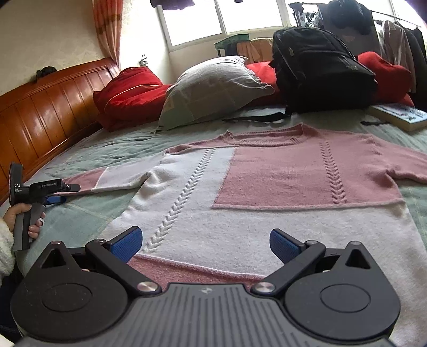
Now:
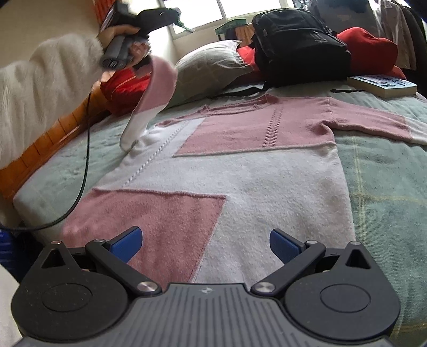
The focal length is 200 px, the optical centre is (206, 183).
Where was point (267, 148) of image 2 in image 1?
[340, 206]
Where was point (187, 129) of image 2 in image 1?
[216, 163]
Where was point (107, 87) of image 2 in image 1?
[100, 98]
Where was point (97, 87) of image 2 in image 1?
[89, 97]
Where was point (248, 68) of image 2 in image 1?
[268, 89]
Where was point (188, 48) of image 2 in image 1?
[186, 62]
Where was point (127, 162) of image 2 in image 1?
[139, 206]
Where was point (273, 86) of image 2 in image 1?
[295, 111]
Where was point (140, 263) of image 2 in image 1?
out of view
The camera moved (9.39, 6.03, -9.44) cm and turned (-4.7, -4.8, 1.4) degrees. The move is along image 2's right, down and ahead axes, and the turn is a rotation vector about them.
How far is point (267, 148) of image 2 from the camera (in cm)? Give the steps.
Match in image 1: (340, 206)
Lens distortion: too large to triangulate
Depth by eye ≈ 29.0 cm
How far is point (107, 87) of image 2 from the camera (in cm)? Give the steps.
Match in image 1: (100, 98)
Lens distortion: too large to triangulate
Depth by eye ≈ 110.6 cm
